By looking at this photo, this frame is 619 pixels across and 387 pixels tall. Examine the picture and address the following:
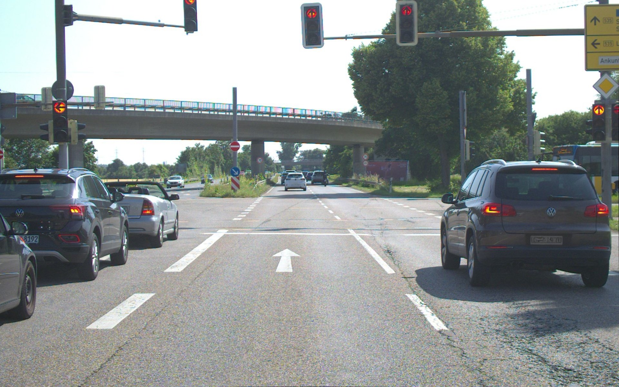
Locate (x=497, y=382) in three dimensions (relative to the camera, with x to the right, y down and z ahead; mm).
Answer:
(1379, 1387, 8017)

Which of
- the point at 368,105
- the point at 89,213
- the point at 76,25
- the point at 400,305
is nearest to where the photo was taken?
the point at 400,305

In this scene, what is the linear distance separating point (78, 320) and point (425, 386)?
4678 mm

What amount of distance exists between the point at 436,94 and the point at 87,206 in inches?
2317

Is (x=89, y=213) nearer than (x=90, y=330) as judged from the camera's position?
No

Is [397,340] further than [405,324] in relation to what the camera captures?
No

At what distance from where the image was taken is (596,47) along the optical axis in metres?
33.5

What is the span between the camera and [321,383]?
7937 mm

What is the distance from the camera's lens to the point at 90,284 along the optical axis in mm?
14952

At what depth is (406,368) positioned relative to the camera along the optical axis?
8518 mm

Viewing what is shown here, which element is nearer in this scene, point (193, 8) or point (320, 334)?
point (320, 334)

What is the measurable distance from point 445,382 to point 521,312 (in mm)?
4312

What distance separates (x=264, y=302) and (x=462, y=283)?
352 centimetres

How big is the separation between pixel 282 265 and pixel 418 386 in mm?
9753

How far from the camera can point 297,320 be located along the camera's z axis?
11.2 m

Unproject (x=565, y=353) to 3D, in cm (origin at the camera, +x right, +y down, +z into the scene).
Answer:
(222, 140, 947)

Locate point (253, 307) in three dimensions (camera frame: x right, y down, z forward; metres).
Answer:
(-0.60, 1.31, 12.42)

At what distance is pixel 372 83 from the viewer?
247 feet

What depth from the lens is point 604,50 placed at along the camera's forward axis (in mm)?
33491

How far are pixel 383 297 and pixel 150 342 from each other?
4.22 m

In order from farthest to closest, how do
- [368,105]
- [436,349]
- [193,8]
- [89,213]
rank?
1. [368,105]
2. [193,8]
3. [89,213]
4. [436,349]

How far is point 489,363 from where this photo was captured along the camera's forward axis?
8.80 m

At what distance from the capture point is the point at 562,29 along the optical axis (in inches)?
1323
